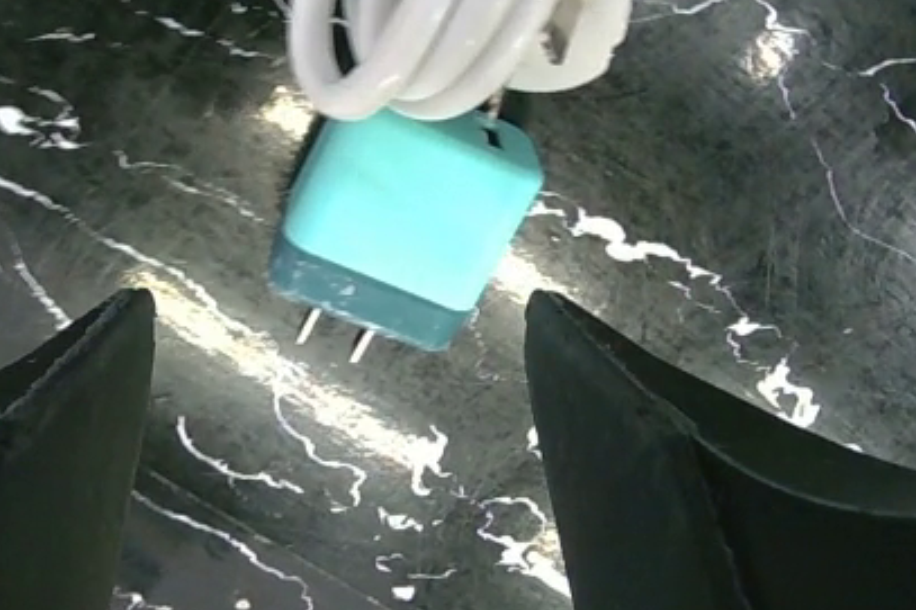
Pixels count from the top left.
For alignment with the teal plug at (408, 208), the direction of travel is right.
Along where the gripper points, the separation between its tips and the teal plug at (408, 208) is 0.023 m.
